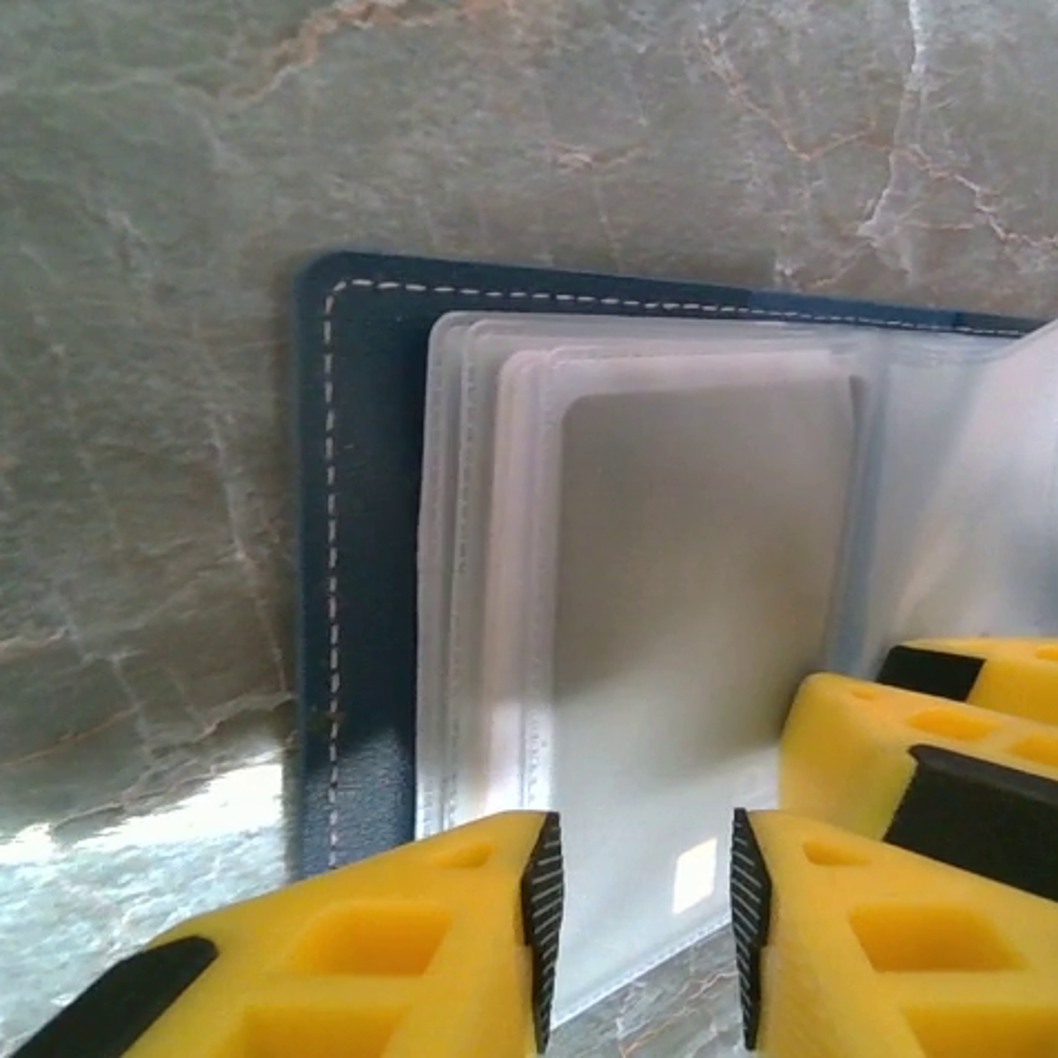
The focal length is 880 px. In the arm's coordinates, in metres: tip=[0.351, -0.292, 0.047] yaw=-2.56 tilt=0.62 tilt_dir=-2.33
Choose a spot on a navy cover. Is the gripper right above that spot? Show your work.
Navy cover: pixel (358, 548)
Spot straight below the gripper: (537, 748)
Offset right in the image: about -0.018 m
Offset up in the image: about 0.030 m
Image right, in the arm's axes = (cos(yaw), sin(yaw)) = (cos(-2.56), sin(-2.56)) = (-0.836, -0.549)
Image up, in the arm's axes = (-sin(yaw), cos(yaw)) = (0.549, -0.836)
Move = offset right * image right + offset up * image up = -0.018 * (-0.836, -0.549) + 0.030 * (0.549, -0.836) = (0.032, -0.015) m
New position = tip + move = (0.351, -0.292) + (0.032, -0.015) = (0.383, -0.307) m
Length of the move = sqrt(0.032^2 + (-0.015)^2) = 0.035 m
Lined up (within 0.02 m)? 0.035 >= 0.02, so no
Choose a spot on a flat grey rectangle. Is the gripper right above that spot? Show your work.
Flat grey rectangle: pixel (702, 595)
Spot straight below the gripper: (537, 748)
Offset right in the image: about 0.029 m
Offset up in the image: about 0.015 m
Image right, in the arm's axes = (cos(yaw), sin(yaw)) = (cos(-2.56), sin(-2.56)) = (-0.836, -0.549)
Image up, in the arm's axes = (-sin(yaw), cos(yaw)) = (0.549, -0.836)
Move = offset right * image right + offset up * image up = 0.029 * (-0.836, -0.549) + 0.015 * (0.549, -0.836) = (-0.016, -0.028) m
New position = tip + move = (0.351, -0.292) + (-0.016, -0.028) = (0.335, -0.320) m
Length of the move = sqrt((-0.016)^2 + (-0.028)^2) = 0.032 m
Lined up (within 0.02 m)? 0.032 >= 0.02, so no
